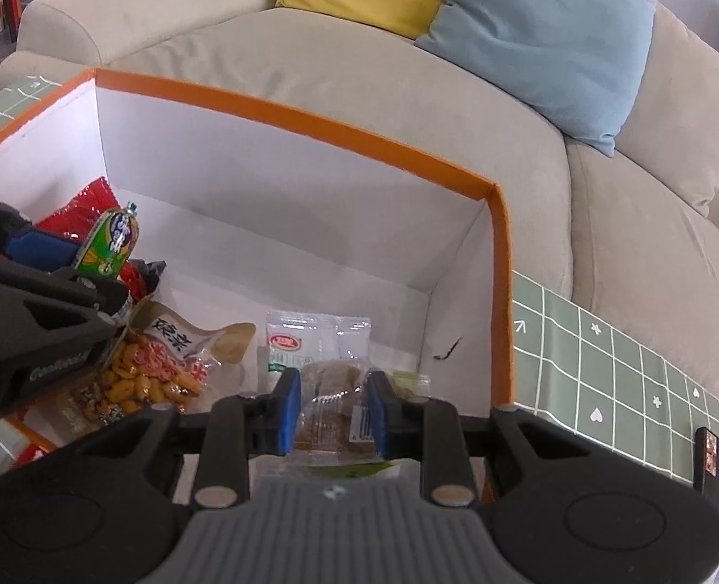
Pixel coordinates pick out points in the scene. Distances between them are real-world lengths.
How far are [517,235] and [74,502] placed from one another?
1.410 feet

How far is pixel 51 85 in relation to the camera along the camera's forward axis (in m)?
0.368

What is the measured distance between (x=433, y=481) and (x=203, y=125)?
247 mm

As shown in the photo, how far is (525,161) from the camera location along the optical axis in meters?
0.496

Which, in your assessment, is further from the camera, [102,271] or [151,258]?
[151,258]

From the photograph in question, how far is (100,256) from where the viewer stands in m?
0.150

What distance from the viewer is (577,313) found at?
352 millimetres

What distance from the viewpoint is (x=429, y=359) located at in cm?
24.7

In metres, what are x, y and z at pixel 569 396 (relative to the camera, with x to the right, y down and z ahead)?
(0.171, 0.085, 0.289)

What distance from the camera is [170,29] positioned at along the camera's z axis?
54.8 cm

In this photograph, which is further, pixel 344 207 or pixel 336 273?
pixel 336 273

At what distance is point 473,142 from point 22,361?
51.7 cm

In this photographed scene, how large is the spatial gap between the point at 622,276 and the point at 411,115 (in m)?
0.335

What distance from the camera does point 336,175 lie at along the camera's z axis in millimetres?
243

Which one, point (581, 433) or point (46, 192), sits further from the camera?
point (581, 433)

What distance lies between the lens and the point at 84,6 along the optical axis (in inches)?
16.90

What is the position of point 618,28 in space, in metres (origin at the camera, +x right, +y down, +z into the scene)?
(0.512, -0.502, 0.532)

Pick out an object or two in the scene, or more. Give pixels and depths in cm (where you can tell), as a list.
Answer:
- nut mix bag (153, 374): 18.8 cm
- clear-wrapped brownish snack packet (328, 407)
- green label (277, 366)
